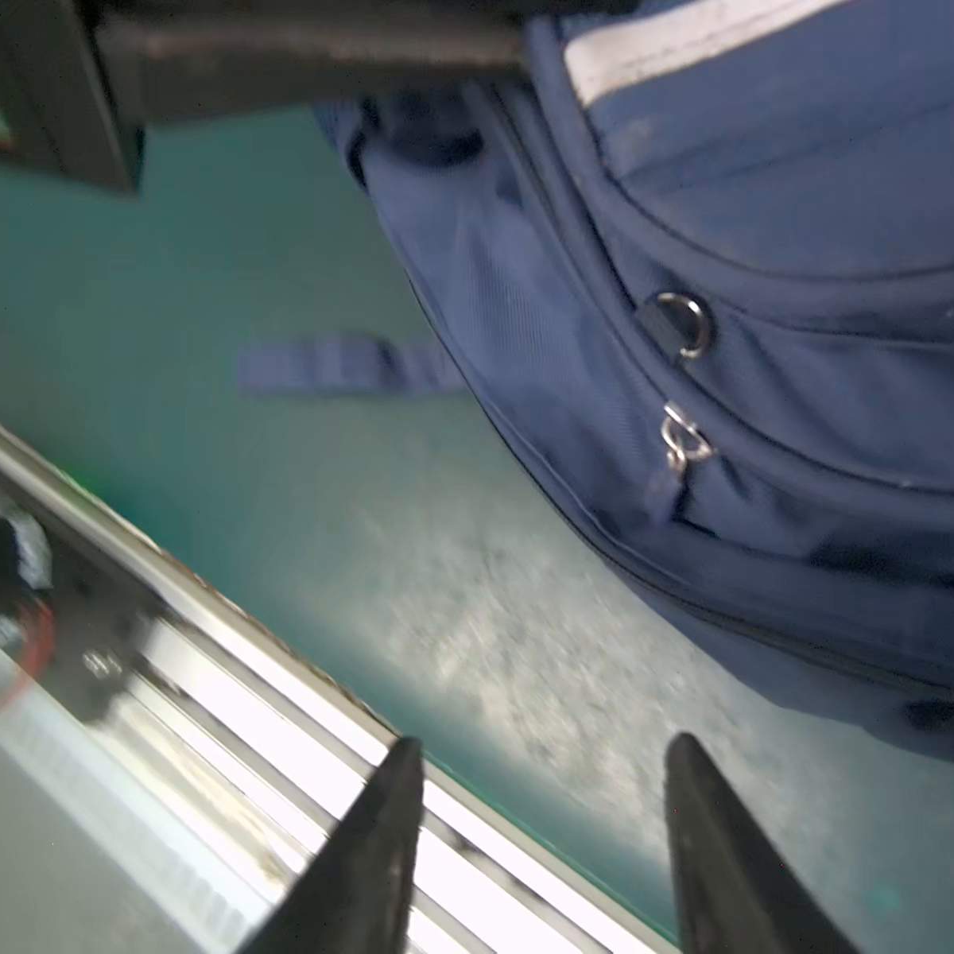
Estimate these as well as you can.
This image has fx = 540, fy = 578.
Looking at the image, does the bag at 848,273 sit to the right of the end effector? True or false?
true
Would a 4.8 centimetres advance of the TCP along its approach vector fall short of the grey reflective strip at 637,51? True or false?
true
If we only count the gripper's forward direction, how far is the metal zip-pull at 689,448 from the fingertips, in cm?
7.9 centimetres.
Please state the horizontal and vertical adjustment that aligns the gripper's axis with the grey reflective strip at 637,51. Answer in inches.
Shift 0.8 inches to the right and 4.2 inches up.
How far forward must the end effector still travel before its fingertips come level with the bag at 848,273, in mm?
48 millimetres along the approach axis.
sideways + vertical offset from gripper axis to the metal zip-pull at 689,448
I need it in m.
Aligning the claw with the metal zip-pull at 689,448 in the gripper's frame takes 0.047 metres to the right and 0.021 metres up.
